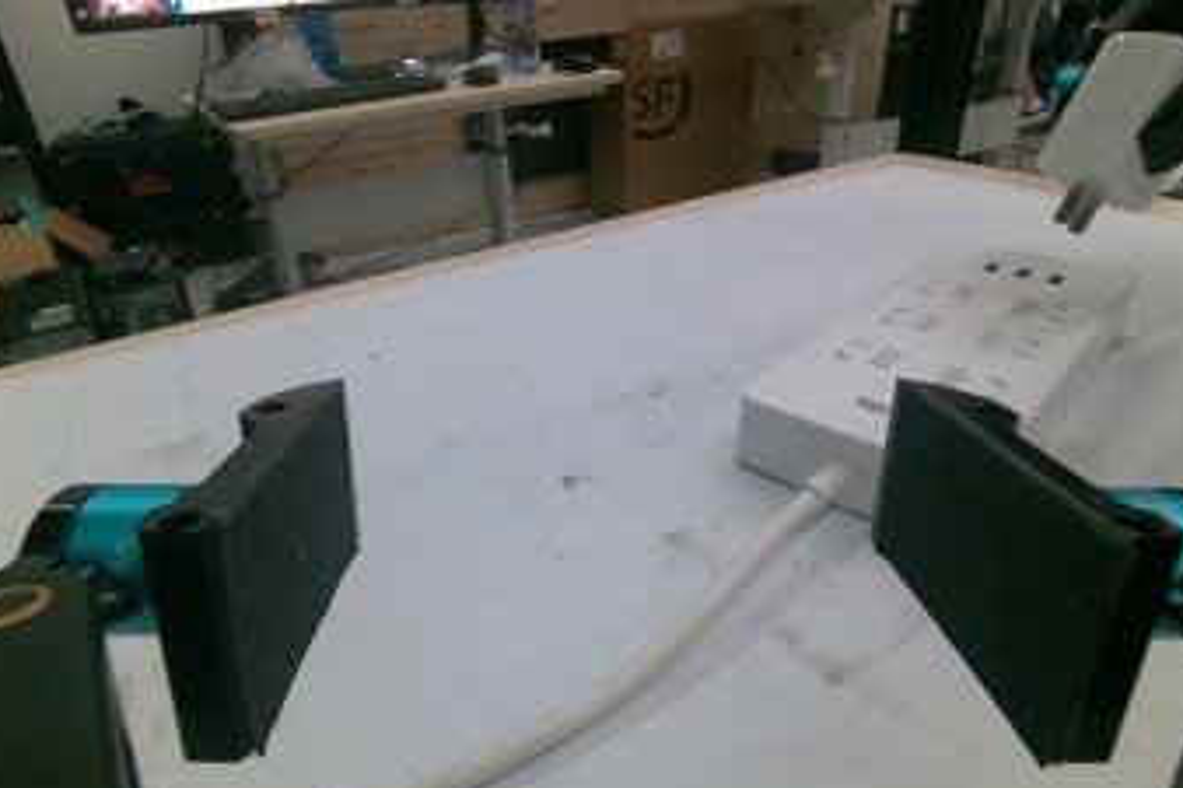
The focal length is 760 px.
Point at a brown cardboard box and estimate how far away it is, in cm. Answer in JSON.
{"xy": [670, 124], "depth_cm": 257.5}
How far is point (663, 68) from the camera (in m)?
2.475
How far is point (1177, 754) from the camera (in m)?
0.180
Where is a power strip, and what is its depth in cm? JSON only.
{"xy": [995, 323], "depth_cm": 31.8}
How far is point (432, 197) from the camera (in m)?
1.967
